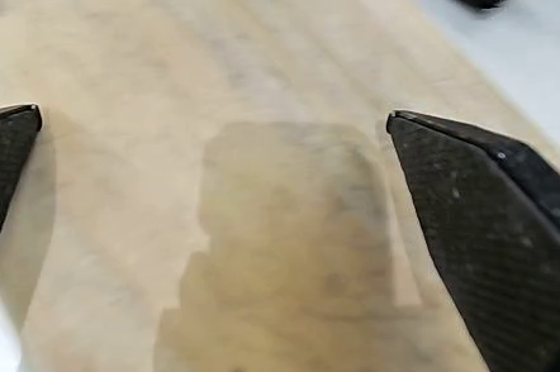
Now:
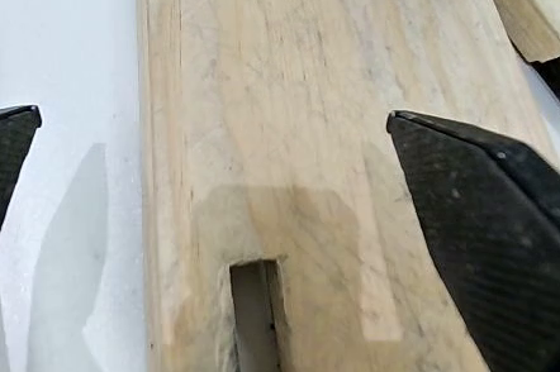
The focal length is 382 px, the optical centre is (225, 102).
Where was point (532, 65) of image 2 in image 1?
out of view
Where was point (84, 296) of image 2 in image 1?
out of view
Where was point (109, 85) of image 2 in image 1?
out of view
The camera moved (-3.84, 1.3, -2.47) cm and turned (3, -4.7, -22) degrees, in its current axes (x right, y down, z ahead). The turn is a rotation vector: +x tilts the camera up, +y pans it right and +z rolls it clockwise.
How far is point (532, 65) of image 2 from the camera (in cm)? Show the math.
In image 1: out of view, so can't triangulate
Depth by eye ≈ 18.5 cm
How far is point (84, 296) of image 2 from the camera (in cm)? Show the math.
In image 1: out of view, so can't triangulate
Depth by eye ≈ 11.3 cm
